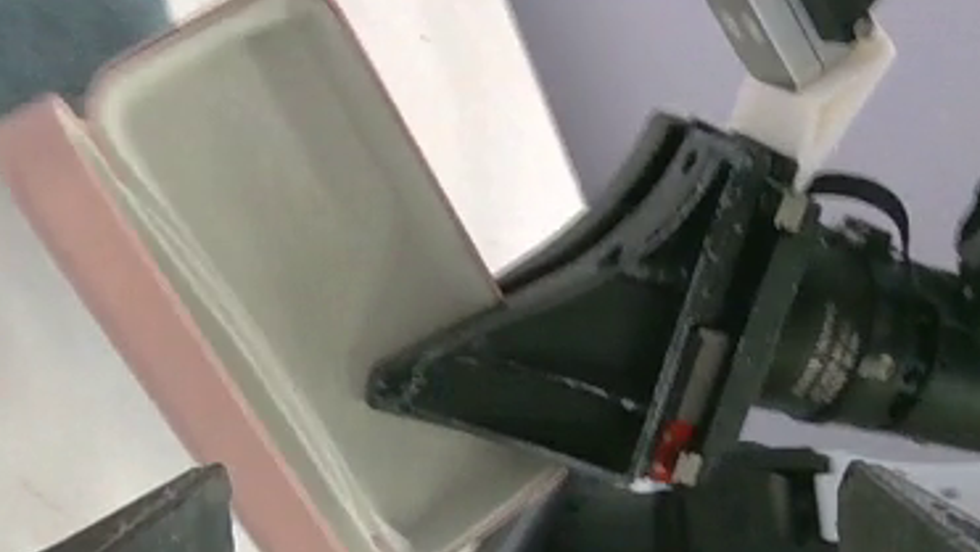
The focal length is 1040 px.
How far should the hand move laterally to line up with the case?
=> Left 80 mm.
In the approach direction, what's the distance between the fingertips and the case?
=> Approx. 126 mm.
